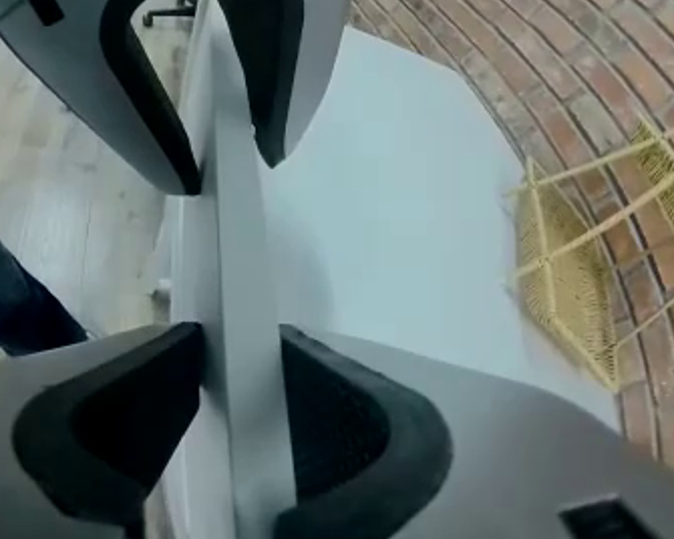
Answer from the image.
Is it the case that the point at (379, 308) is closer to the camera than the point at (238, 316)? No.
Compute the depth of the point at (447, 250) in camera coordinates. 31.9 centimeters.
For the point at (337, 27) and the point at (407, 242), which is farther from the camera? The point at (407, 242).
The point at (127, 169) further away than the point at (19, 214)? Yes.
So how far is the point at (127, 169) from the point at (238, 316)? 99.5 centimeters.
